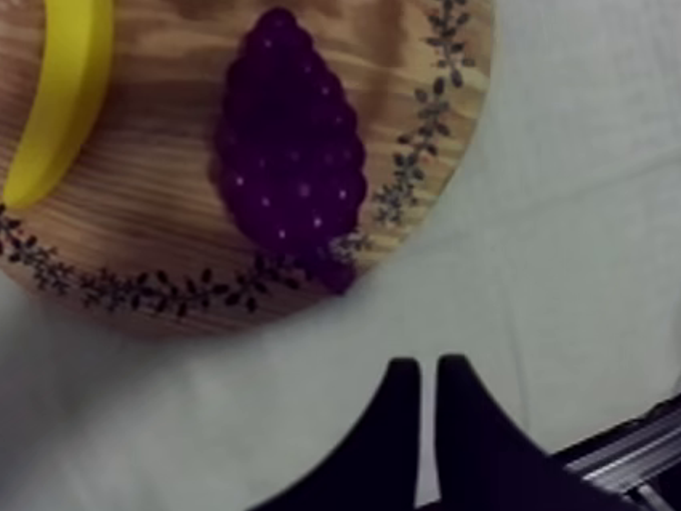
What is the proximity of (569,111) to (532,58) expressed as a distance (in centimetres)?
3.8

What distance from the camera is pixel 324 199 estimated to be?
272 mm

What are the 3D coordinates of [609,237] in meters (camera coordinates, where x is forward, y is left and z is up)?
(0.350, -0.162, 0.010)

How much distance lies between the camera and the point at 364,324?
1.128 feet

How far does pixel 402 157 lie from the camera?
1.040 ft

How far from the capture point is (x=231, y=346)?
33.8 cm

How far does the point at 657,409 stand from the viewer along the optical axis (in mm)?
385

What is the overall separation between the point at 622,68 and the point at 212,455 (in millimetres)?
336

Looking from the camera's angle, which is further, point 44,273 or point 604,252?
point 604,252

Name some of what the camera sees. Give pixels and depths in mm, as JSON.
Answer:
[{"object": "wooden board", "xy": [164, 245], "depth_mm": 316}, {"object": "banana", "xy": [63, 69], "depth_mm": 262}]

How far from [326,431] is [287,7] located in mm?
238

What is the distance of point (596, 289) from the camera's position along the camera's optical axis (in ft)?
1.17

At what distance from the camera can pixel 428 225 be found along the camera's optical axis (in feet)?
1.10

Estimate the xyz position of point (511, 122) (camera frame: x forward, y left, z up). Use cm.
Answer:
(32.9, -9.4, 7.4)

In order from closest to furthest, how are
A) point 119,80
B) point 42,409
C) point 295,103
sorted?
point 295,103 < point 119,80 < point 42,409

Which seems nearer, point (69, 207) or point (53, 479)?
point (69, 207)

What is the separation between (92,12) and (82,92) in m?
0.04

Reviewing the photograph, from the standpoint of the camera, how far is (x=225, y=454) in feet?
1.15
